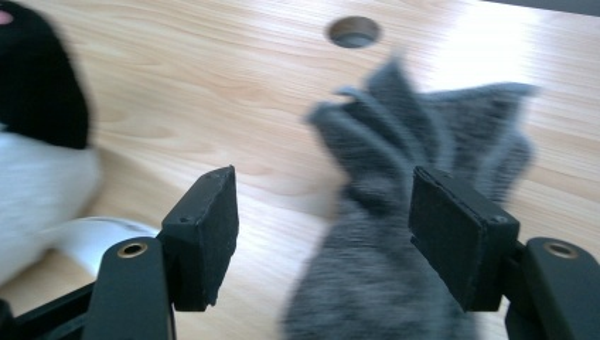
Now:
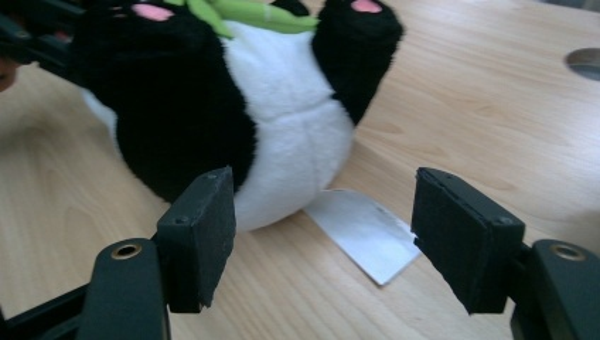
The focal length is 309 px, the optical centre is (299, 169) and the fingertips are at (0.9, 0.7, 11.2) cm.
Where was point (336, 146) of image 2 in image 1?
[36, 181]
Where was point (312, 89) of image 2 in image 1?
out of view
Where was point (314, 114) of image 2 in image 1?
out of view
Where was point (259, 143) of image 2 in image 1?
out of view
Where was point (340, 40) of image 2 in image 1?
out of view
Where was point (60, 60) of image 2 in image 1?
out of view
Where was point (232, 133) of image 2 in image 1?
out of view
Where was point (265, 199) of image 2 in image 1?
out of view
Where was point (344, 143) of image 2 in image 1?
[55, 173]
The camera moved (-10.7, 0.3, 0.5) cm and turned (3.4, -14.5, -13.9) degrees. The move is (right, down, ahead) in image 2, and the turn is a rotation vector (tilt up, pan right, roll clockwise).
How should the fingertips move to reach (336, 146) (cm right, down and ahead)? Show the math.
Same point in image 1: (36, 181)
Lens distortion: small
With the camera's turn undone = (36, 181) rotated by (-3.4, 14.5, 13.9) degrees = (151, 151)
Disparity in x = 151 - 336 = -185 px
Pixels from centre = 151 - 299 = -148 px
Depth = (focal length · move right - pixels from centre · move ahead) / disparity = (309 · (-10.7) - (-148) · 0.5) / (-185) = (-3306.3 - (-74)) / (-185) = -3232.3 / (-185) = 17.5 cm
Right of the camera = (x - centre x) · depth / focal length = (336 - 299) · 17.5 / 309 = 2.1 cm
Down from the camera = (y - centre y) · depth / focal length = (146 - 169) · 17.5 / 309 = -1.3 cm
From the fingertips = (right, down, depth) - fingertips = (2.1, -1.3, 17.5) - (0.9, 0.7, 11.2) = (1.2, -2.0, 6.3) cm
If I closed now, would that point be between the fingertips? no
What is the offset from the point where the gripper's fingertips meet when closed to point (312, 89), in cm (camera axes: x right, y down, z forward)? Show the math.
Same point in image 1: out of view, so can't triangulate
Estimated depth ≈ 15.7 cm
Right of the camera = (x - centre x) · depth / focal length = (312 - 299) · 15.7 / 309 = 0.7 cm
Down from the camera = (y - centre y) · depth / focal length = (89 - 169) · 15.7 / 309 = -4.1 cm
From the fingertips = (right, down, depth) - fingertips = (0.7, -4.1, 15.7) - (0.9, 0.7, 11.2) = (-0.2, -4.8, 4.5) cm
If I closed now, would that point be between the fingertips? no
